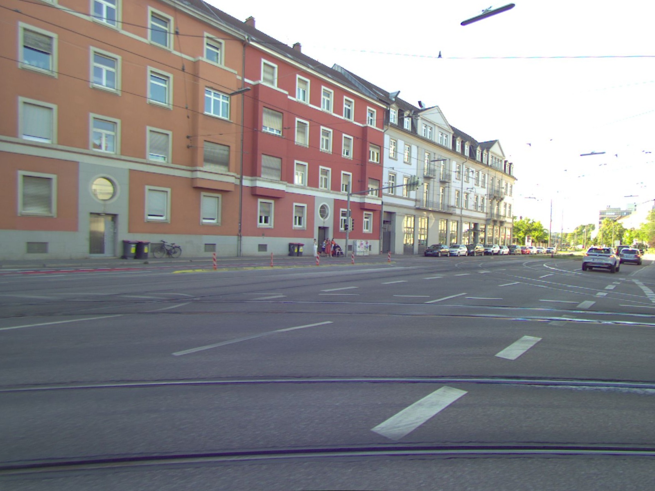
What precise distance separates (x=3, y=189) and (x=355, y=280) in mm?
17620

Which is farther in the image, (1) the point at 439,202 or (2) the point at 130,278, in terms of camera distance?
(1) the point at 439,202

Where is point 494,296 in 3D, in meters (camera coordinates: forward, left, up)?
(10.46, -4.40, -1.30)

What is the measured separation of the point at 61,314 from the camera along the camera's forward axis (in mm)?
7048

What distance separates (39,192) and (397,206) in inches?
1318

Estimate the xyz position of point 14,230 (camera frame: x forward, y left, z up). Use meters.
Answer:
(19.85, 14.95, 0.70)

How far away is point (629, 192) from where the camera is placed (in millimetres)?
53047

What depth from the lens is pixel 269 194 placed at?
31.5 meters

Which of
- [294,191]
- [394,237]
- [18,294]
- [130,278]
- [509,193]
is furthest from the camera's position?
[509,193]

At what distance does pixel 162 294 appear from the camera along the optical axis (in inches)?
380

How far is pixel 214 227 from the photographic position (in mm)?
28017

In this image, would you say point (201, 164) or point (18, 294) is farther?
point (201, 164)

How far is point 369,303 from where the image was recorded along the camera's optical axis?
900 cm

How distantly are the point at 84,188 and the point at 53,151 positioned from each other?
7.23 feet

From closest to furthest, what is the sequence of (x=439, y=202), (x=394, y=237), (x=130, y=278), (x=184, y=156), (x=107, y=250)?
(x=130, y=278), (x=107, y=250), (x=184, y=156), (x=394, y=237), (x=439, y=202)

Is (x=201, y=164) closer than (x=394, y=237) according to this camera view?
Yes

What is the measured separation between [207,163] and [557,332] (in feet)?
80.4

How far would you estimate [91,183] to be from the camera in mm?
22562

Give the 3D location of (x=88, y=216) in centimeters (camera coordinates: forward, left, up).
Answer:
(2261, 1310, 152)

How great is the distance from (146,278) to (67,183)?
1241cm

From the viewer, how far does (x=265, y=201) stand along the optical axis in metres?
31.5

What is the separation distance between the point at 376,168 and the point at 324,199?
7.99 metres

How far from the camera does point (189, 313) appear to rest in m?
7.37
